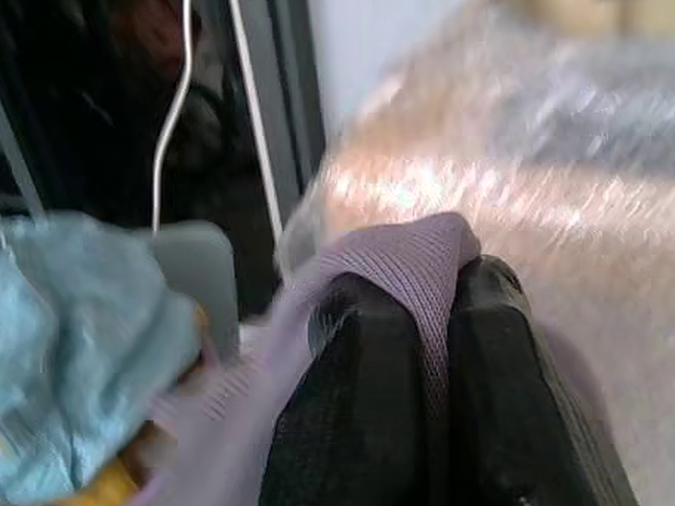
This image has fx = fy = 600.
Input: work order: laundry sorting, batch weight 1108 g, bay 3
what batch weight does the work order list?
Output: the work order lists a batch weight of 1108 g.
Input: Which is nearer in depth, pixel 249,59 or pixel 310,351?
Output: Pixel 310,351.
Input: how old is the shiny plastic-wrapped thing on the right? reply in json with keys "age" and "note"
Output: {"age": null, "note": "can't tell its age from the photo"}
Input: Nearer to camera: pixel 492,413, or pixel 357,281?
Output: Pixel 492,413.
Input: How far is the purple garment at 384,271 from where the picture was taken? Report lengths in cm.
Output: 8.2cm.
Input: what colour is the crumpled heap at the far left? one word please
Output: blue
Input: How far into the scene is pixel 360,25, counting from the camera? Report lengths in cm.
Output: 77.2cm.
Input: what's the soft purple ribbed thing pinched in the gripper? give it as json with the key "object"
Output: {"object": "a piece of knitted fabric"}
